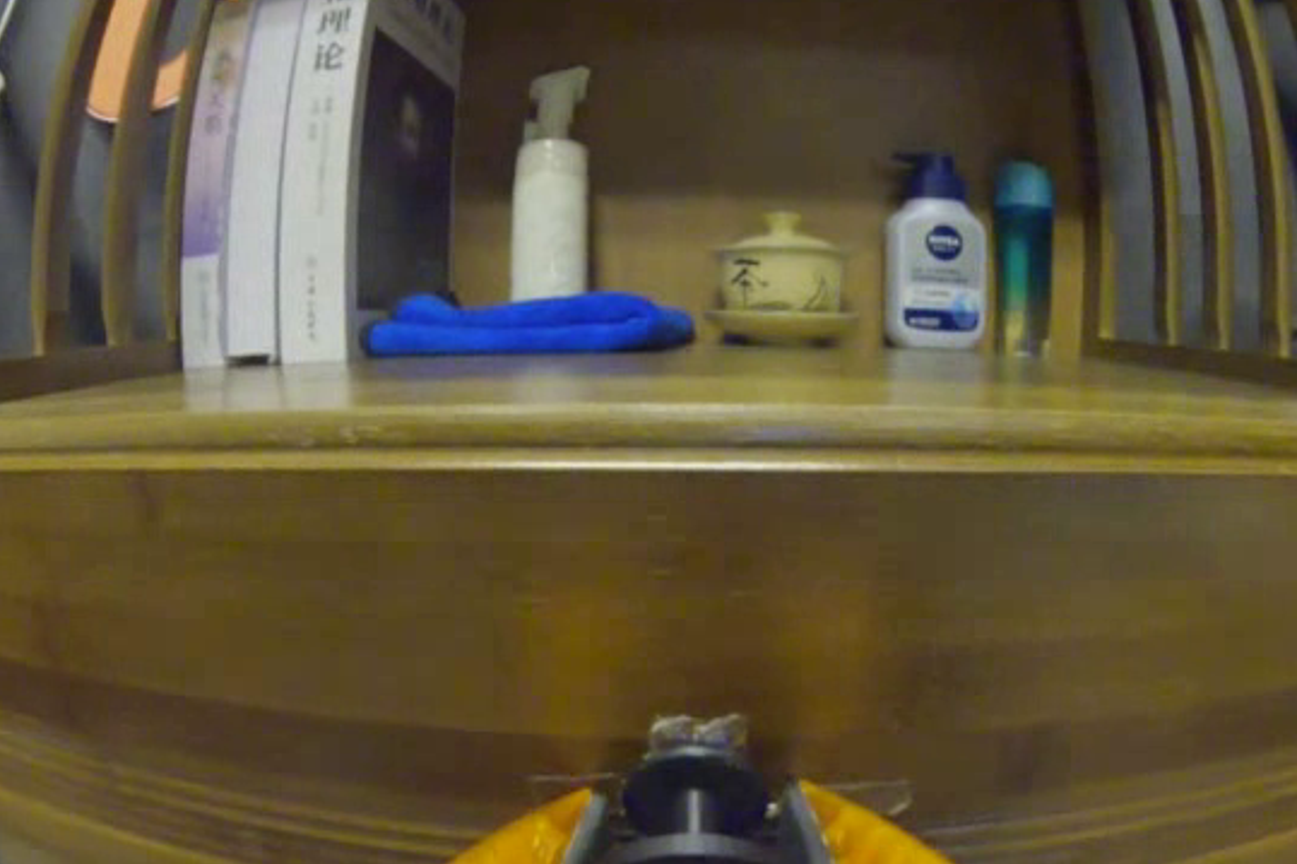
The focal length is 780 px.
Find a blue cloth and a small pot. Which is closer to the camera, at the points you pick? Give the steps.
Blue cloth: pixel (605, 318), depth ~ 33.9 cm
Small pot: pixel (776, 270), depth ~ 38.9 cm
Depths: 33.9 < 38.9
Answer: blue cloth
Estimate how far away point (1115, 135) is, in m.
0.39
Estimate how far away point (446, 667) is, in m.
0.14
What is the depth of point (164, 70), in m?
0.25
